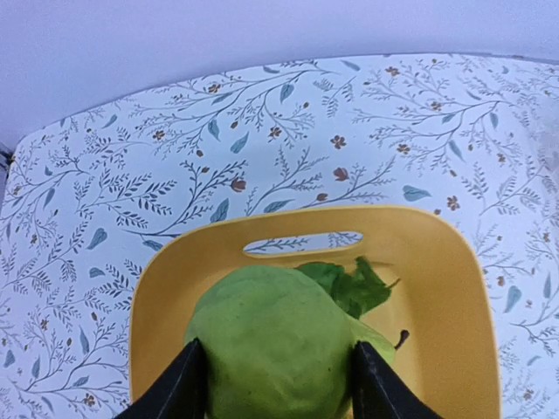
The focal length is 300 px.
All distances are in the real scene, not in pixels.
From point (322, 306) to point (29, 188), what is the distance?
453mm

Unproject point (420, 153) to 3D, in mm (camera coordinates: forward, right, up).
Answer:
(303, 160, 59)

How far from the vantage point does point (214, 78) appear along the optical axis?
1.199 ft

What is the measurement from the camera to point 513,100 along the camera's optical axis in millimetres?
326

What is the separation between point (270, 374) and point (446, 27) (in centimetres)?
47.7

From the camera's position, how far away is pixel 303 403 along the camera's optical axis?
7.2cm

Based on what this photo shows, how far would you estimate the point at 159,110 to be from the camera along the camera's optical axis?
13.92 inches

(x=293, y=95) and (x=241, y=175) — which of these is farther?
(x=293, y=95)

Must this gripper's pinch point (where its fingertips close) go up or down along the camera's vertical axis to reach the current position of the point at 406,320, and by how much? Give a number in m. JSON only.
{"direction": "down", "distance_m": 0.050}

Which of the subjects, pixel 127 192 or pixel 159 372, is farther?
pixel 127 192

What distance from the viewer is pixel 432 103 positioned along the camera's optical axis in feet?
1.077

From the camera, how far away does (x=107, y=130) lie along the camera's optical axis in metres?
0.351

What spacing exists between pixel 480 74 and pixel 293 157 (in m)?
0.326

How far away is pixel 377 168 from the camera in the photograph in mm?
301

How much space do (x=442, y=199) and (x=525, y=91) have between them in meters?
0.284

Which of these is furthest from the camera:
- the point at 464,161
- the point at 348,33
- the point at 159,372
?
the point at 348,33

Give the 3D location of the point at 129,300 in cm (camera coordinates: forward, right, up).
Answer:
(26.8, -15.0, -9.6)

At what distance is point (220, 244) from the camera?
18.7cm

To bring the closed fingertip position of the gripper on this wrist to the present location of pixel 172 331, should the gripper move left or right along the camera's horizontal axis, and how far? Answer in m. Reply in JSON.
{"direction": "left", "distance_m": 0.073}

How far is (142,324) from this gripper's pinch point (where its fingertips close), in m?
0.102

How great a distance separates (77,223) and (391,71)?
17.54 inches

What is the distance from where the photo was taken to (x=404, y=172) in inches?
11.68

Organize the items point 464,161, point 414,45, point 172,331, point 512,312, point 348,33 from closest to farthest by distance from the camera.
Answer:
point 172,331 → point 512,312 → point 464,161 → point 348,33 → point 414,45

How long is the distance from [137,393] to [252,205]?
0.201 m

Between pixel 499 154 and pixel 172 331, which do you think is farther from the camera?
pixel 499 154

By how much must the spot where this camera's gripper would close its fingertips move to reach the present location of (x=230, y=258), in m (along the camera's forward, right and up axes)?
(0.112, -0.033, 0.015)

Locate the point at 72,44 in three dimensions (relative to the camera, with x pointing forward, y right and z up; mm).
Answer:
(270, -251, 199)
